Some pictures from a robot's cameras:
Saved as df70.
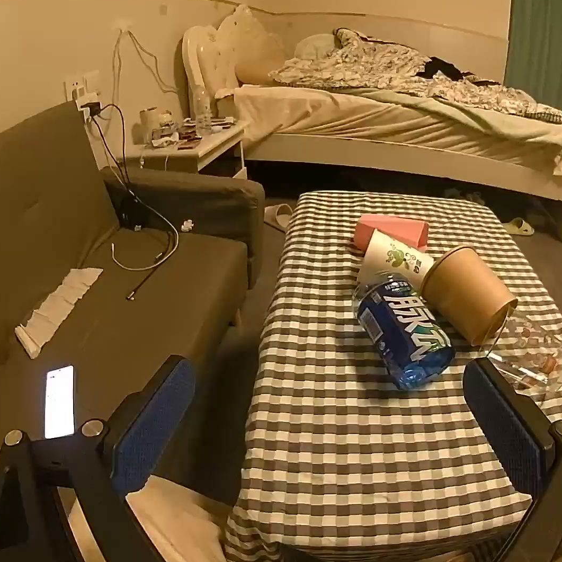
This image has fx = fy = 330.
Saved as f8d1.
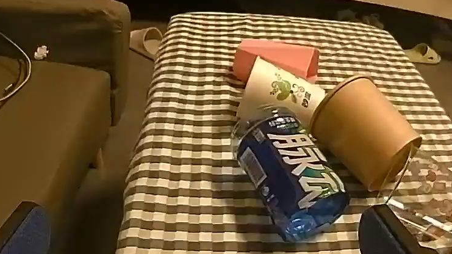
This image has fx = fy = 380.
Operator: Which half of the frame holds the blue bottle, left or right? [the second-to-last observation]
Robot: Right.
